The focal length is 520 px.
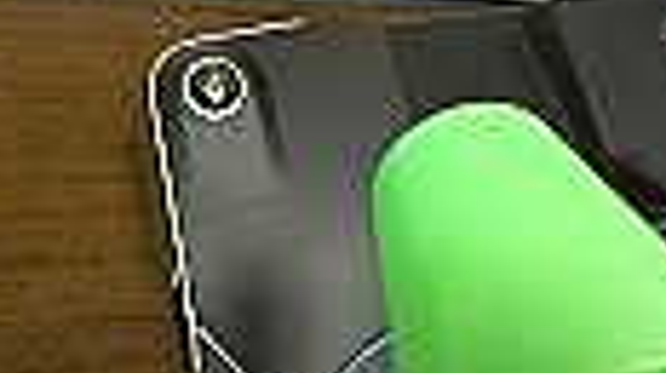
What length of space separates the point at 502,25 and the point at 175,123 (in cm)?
38.7

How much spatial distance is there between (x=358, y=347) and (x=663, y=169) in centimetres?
36.8

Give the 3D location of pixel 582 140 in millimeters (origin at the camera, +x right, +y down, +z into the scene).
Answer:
(259, -48, 550)

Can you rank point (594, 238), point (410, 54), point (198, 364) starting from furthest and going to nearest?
point (410, 54)
point (198, 364)
point (594, 238)

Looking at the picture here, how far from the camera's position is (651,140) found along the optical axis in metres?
0.545

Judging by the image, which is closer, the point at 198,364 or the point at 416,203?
the point at 416,203

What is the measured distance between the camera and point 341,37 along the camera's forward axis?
0.495 m

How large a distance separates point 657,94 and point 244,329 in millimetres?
488

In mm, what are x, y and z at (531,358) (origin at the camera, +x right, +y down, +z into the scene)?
(43, 37, 115)

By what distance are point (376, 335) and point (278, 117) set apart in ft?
0.665

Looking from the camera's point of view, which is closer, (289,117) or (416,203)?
(416,203)

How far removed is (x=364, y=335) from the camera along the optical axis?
0.421 meters

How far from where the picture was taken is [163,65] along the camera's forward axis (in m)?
0.445

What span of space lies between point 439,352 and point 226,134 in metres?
0.346

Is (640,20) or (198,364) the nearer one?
(198,364)

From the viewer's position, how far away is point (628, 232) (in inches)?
5.00

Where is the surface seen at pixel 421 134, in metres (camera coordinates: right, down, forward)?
(0.030, -0.018, 0.178)

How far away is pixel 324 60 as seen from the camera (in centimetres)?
48.5

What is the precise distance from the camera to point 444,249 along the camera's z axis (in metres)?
0.139

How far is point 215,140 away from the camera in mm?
439

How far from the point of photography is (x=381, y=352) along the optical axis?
1.372 feet

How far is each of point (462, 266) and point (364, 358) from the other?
0.303 metres

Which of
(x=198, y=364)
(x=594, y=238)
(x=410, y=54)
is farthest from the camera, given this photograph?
(x=410, y=54)
